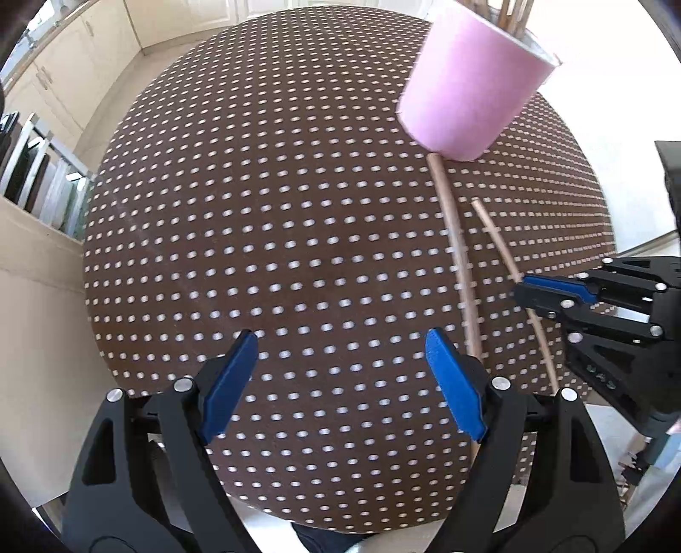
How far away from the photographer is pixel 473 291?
177mm

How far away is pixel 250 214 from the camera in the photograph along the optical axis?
0.550 ft

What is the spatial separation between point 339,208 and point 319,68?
167 millimetres

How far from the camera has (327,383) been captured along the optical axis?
149 millimetres

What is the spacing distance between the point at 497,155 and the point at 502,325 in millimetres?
165

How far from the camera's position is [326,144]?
190 mm

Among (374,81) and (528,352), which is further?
(374,81)

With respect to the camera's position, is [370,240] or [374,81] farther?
[374,81]

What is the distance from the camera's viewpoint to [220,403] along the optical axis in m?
0.072

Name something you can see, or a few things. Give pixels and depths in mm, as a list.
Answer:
- held chopstick [496, 235]: 189 mm
- pink cup [467, 93]: 140 mm
- round brown polka-dot table [256, 212]: 169 mm

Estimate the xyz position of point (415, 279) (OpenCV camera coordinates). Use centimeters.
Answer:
(4.9, 1.0, 17.4)

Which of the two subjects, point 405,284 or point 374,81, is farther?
point 374,81

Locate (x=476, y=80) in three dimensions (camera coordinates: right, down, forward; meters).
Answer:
(0.089, -0.122, 0.127)

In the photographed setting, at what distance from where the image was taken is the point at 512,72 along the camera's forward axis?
0.336ft

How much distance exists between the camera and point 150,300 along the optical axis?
14.3cm

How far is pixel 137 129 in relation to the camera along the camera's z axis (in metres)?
0.172

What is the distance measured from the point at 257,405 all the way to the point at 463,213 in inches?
7.98

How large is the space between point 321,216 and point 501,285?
0.483 feet
